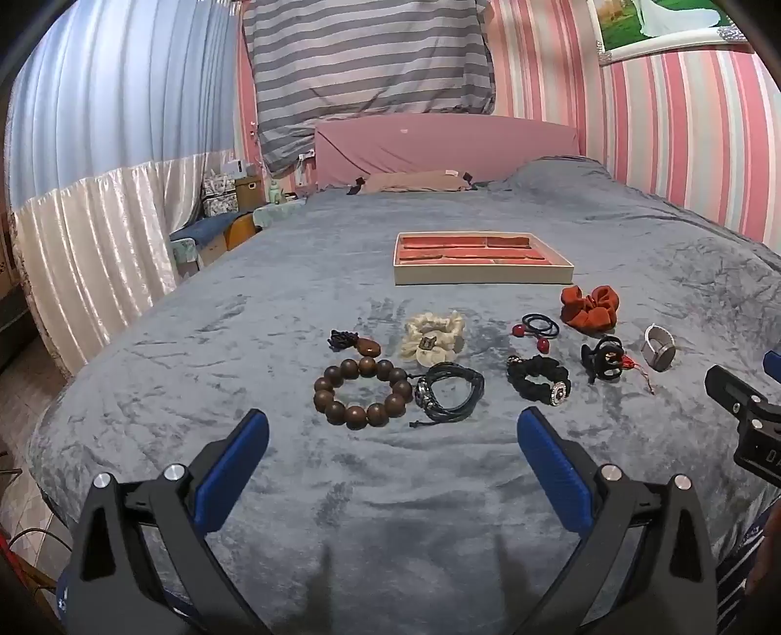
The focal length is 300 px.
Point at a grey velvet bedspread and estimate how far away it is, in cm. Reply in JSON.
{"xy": [397, 528], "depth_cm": 16.7}
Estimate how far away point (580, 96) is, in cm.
145.9
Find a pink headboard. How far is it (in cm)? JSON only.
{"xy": [486, 146], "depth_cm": 178.9}
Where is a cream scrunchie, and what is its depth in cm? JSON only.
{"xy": [432, 323], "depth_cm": 36.9}
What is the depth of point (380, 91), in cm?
167.3
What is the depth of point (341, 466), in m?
0.215
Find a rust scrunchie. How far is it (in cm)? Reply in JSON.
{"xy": [592, 314], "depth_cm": 34.0}
